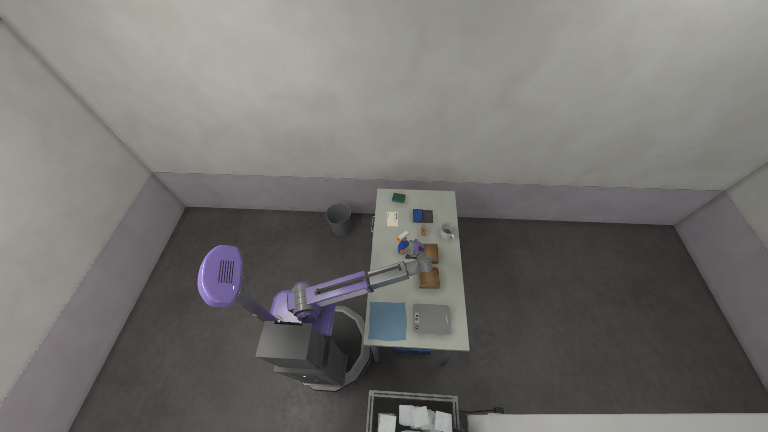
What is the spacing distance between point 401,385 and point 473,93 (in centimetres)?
215.9

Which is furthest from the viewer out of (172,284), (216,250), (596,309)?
(172,284)

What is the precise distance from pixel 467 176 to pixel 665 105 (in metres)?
1.333

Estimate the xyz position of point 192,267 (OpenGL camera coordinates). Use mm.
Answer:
(-1828, -492, -2847)

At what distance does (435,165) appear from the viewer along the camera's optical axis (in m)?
2.508

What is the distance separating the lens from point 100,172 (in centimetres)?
231.6

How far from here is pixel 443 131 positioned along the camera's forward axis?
86.85 inches

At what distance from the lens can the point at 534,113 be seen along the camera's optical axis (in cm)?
203.3

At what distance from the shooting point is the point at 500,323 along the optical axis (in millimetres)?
2509

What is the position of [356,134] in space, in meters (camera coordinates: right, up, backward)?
(-0.210, 0.623, -2.279)

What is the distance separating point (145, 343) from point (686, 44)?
421.7cm

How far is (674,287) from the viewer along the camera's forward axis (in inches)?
104.42

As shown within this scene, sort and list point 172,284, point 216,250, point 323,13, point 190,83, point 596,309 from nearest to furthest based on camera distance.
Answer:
point 216,250 → point 323,13 → point 190,83 → point 596,309 → point 172,284

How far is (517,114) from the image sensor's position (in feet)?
6.718

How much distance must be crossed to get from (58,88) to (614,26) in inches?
135.39

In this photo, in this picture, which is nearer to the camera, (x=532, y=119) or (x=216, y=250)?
(x=216, y=250)

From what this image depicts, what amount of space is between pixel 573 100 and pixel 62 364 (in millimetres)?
3924

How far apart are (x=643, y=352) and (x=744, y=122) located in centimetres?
178.3

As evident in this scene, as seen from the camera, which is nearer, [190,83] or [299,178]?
[190,83]

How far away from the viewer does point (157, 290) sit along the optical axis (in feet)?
8.945

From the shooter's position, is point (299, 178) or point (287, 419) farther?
point (299, 178)

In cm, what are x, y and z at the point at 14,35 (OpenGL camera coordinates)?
(-219.9, 107.4, -177.5)

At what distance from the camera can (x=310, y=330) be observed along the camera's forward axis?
130.9 cm
